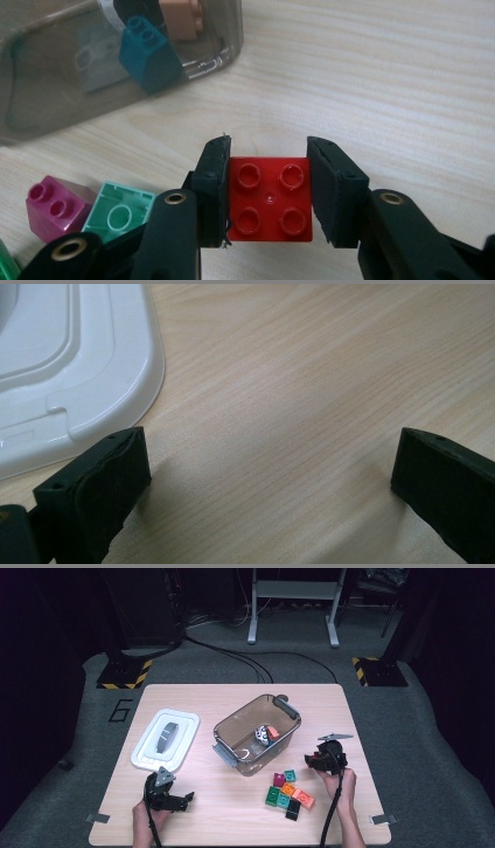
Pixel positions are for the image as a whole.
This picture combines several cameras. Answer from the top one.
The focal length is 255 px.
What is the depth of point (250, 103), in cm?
17.2
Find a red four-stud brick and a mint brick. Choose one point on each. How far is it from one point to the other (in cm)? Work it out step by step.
Red four-stud brick: pixel (268, 198), depth ~ 9.1 cm
Mint brick: pixel (119, 216), depth ~ 13.3 cm
Gap in the image plane ~ 7.7 cm
Depth gap = 13.3 - 9.1 = 4.2 cm
Distance = sqrt(gap in the image plane**2 + depth gap**2) = sqrt(7.7**2 + 4.2**2) = 8.8 cm
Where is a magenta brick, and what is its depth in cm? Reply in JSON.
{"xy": [55, 207], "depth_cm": 12.5}
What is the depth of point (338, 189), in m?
0.071
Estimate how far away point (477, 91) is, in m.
0.155
